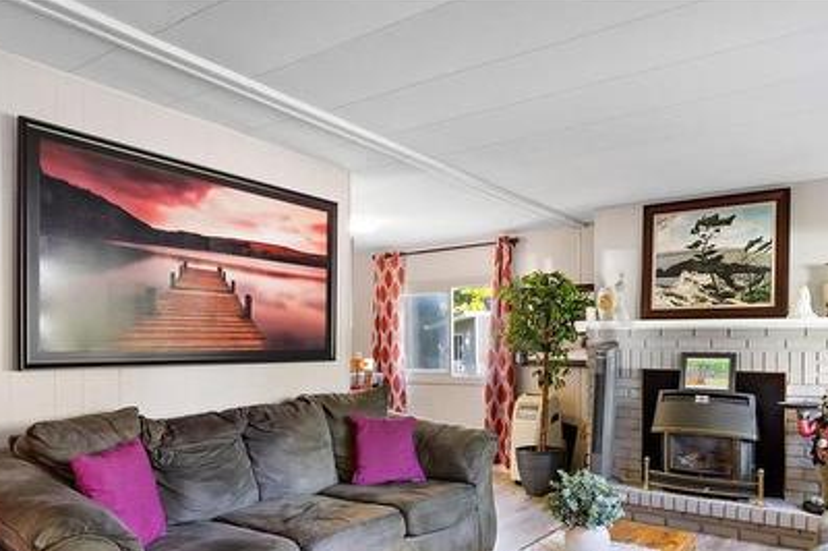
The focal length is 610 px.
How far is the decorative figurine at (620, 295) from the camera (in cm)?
484.0
